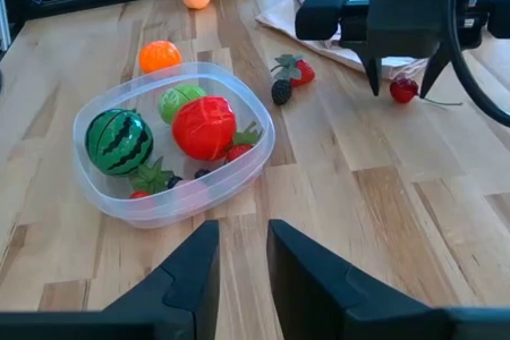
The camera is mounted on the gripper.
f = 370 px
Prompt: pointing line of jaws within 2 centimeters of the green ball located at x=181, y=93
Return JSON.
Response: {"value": false}

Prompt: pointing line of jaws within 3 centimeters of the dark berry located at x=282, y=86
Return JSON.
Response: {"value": false}

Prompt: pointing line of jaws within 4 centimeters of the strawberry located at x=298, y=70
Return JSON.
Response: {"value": false}

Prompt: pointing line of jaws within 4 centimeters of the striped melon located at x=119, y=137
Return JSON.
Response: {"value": false}

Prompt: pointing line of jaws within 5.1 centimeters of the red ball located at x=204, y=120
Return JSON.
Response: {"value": true}

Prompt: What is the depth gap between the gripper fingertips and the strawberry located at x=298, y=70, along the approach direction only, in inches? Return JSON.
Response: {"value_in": 12.2}

